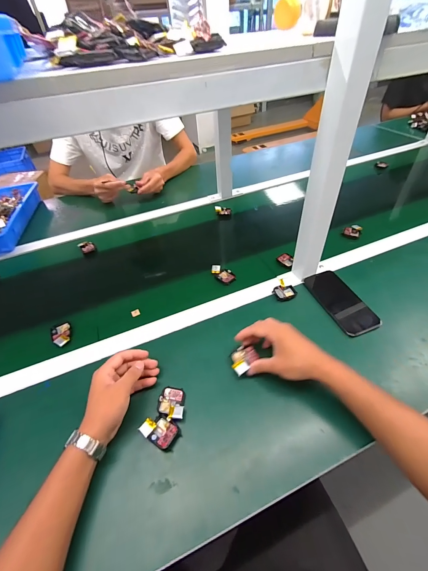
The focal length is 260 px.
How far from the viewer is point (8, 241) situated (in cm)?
72.1

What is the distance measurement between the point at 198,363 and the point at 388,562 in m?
0.621

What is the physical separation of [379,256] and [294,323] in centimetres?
27.9

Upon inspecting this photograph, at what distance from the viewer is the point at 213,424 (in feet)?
1.371

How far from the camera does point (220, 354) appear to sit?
1.612ft

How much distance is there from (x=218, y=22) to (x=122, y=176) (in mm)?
669

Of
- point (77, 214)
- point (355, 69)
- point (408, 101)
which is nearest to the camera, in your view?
point (355, 69)

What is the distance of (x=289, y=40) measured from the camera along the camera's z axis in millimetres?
412

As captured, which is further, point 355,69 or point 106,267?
point 106,267

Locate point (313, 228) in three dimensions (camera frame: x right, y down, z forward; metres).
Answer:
(0.190, -0.111, 0.501)

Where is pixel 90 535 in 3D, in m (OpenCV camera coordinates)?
(-0.147, 0.295, 0.333)

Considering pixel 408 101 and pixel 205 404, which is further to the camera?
pixel 408 101

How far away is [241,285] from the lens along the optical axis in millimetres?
608

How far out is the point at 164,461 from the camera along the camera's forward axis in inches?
15.27

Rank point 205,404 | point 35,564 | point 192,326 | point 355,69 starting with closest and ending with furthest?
point 35,564 < point 355,69 < point 205,404 < point 192,326

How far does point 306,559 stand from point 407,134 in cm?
150.3

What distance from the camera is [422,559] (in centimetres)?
58.1

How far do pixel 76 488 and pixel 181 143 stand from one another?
3.502 feet

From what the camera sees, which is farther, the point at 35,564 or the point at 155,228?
the point at 155,228

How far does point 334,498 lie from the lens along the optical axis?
0.894 meters

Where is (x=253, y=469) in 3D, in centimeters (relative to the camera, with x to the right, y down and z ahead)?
(5.3, 24.7, 37.4)

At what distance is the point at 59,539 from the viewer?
0.312 m

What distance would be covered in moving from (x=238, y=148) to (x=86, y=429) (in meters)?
2.744
